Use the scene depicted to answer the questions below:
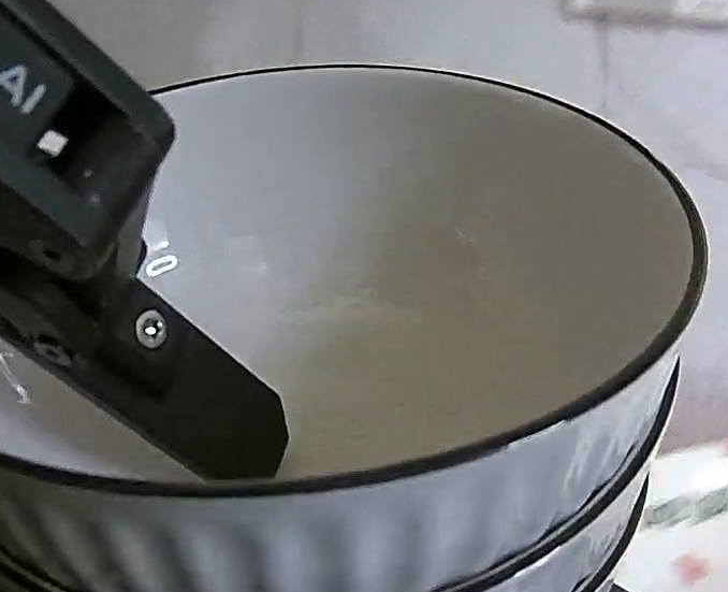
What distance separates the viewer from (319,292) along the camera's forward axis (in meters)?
0.173

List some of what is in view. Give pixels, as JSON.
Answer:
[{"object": "stacked white ribbed bowls", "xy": [302, 558]}]

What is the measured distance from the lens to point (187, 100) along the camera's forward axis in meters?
0.163

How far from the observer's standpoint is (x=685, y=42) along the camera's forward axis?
0.360 metres

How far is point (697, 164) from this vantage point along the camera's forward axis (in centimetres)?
38.2

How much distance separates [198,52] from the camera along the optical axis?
0.415m

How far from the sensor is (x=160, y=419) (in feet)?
0.370

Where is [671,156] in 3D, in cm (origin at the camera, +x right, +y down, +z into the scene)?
(15.6, -7.3, 38.4)

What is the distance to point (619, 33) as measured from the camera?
1.204 ft

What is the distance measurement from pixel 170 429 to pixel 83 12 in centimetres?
37.6

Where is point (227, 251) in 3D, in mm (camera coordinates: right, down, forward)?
(-29, -10, 171)

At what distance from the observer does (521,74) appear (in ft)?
1.265
